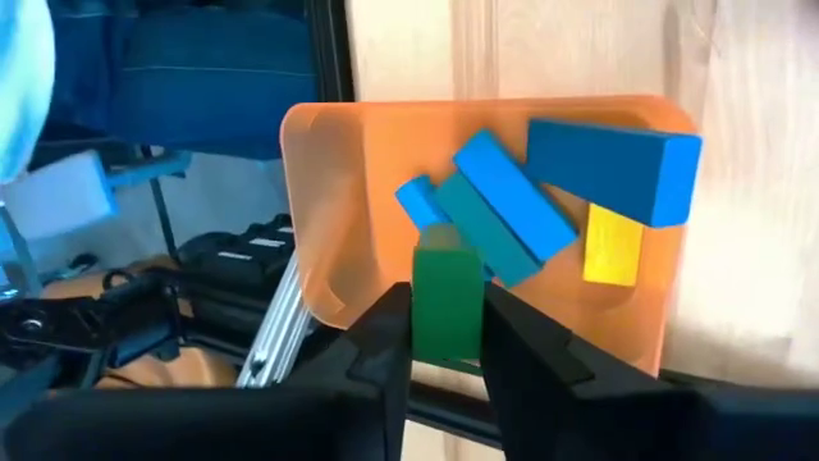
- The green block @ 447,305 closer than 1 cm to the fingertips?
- No.
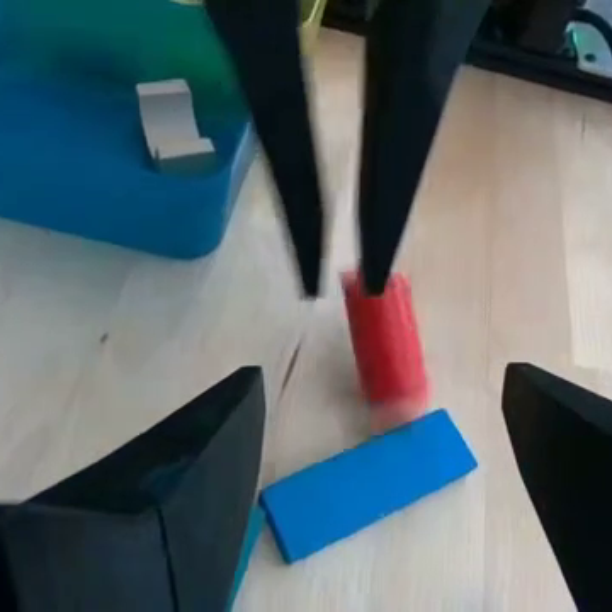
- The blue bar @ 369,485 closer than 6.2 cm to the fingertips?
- No.
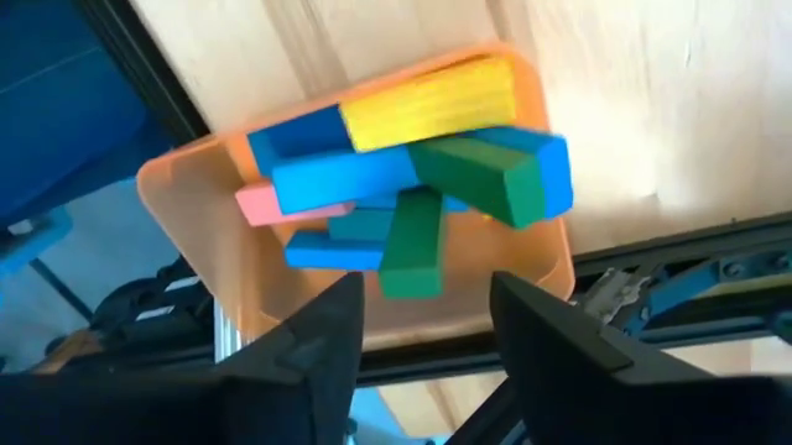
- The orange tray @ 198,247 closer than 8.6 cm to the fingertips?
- No.
